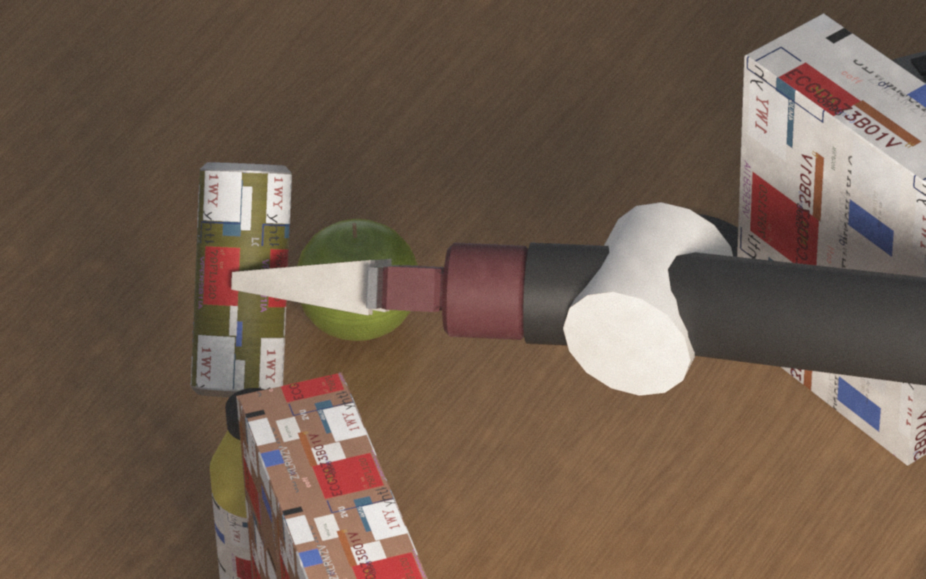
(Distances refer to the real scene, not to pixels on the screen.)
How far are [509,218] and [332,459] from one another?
0.490 metres

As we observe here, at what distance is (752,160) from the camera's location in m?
2.203

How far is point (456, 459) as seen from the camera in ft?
7.308

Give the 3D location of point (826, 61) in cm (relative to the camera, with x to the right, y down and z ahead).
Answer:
(21.0, -13.2, 215.5)

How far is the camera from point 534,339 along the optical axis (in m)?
2.122

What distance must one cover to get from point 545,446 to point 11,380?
0.333 m

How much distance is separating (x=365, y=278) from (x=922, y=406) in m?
0.345

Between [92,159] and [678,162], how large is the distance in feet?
1.260

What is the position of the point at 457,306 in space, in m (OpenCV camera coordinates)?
(-0.003, 0.010, 2.114)

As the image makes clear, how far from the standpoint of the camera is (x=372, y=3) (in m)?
2.562

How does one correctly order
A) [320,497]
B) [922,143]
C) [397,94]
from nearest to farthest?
[320,497] → [922,143] → [397,94]

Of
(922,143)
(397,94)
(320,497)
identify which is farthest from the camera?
(397,94)

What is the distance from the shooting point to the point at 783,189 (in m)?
2.191

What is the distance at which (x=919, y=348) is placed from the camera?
198.9cm

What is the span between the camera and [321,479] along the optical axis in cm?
191.9

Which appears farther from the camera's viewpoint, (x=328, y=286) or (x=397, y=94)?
(x=397, y=94)

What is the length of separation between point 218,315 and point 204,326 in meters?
0.012

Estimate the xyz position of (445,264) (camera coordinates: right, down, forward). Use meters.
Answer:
(-0.010, -0.014, 2.119)

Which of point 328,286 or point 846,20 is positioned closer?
point 328,286

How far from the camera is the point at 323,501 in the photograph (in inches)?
75.08

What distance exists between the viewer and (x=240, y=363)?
6.979 feet

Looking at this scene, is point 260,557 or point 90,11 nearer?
point 260,557

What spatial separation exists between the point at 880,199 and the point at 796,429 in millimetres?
189
